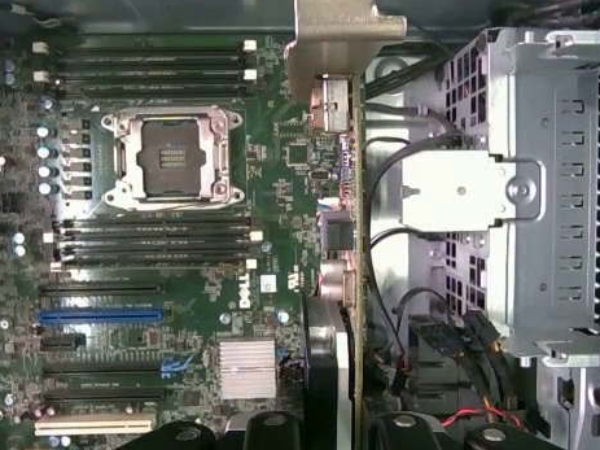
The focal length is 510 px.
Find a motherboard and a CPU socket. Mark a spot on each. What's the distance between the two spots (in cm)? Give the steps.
Motherboard: pixel (160, 187), depth ≈ 37.6 cm
CPU socket: pixel (171, 148), depth ≈ 37.4 cm
Gap in the image plane ≈ 3.0 cm
Depth gap = 37.6 − 37.4 = 0.2 cm
Distance = √(gap in the image plane² + depth gap²) = √(3.0² + 0.2²) = 3.0 cm
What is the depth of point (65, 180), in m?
0.374
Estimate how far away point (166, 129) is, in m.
0.374
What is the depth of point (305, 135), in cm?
38.0
